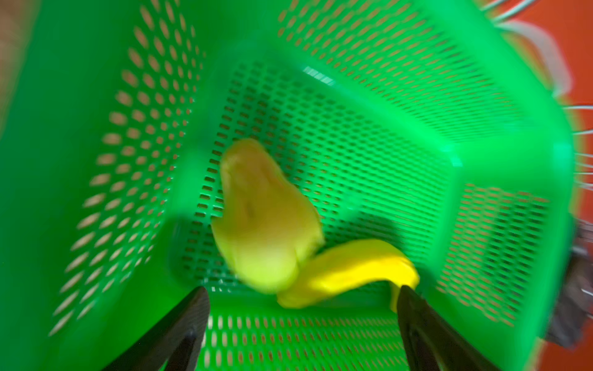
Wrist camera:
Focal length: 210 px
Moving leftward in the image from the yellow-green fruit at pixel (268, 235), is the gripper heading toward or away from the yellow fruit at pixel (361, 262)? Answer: away from
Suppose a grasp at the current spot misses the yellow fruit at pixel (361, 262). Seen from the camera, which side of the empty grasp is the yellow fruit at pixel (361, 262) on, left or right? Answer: right
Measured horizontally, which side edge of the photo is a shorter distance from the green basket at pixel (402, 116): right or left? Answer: right
